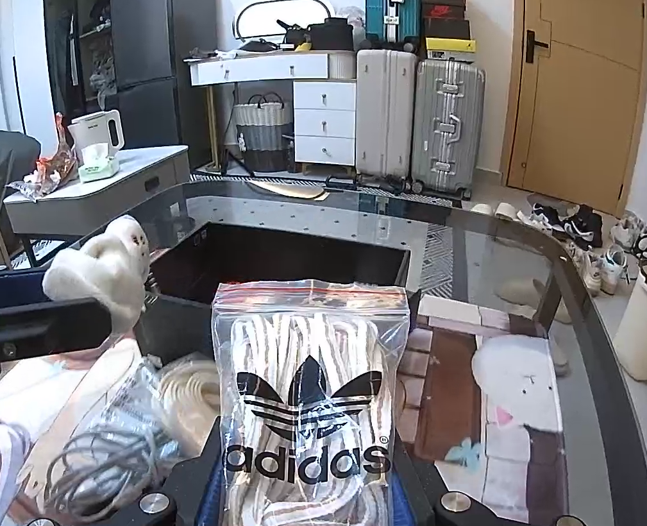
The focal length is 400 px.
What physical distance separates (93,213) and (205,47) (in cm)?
175.2

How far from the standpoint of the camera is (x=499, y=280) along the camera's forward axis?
16.98 inches

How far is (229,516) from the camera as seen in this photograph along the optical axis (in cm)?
8.0

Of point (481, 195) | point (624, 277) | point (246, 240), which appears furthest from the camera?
point (481, 195)

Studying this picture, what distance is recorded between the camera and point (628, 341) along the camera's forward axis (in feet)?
2.832

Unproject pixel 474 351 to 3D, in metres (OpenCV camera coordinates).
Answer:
(0.126, 0.069, 0.306)

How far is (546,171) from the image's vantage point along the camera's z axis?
222.4 centimetres

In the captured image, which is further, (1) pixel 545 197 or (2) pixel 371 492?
(1) pixel 545 197

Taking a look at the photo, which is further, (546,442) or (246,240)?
(246,240)

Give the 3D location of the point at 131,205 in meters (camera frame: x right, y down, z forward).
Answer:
(-0.639, -0.215, 1.217)

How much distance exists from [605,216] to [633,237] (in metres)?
0.619

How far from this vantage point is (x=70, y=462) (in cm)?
18.3

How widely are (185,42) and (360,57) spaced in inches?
44.09

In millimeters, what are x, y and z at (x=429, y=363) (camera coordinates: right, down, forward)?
(83, 76, 292)

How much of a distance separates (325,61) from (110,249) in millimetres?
2051

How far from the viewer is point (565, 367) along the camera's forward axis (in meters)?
0.290

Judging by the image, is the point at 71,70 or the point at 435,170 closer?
the point at 435,170

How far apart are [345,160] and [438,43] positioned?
84.4 centimetres

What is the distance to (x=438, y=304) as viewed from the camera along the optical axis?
0.365 meters

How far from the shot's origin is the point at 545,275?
44.4 centimetres

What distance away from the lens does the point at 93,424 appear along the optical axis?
0.715ft

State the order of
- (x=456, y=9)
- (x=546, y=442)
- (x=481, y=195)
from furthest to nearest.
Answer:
(x=481, y=195), (x=456, y=9), (x=546, y=442)

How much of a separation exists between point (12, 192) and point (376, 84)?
5.739 feet
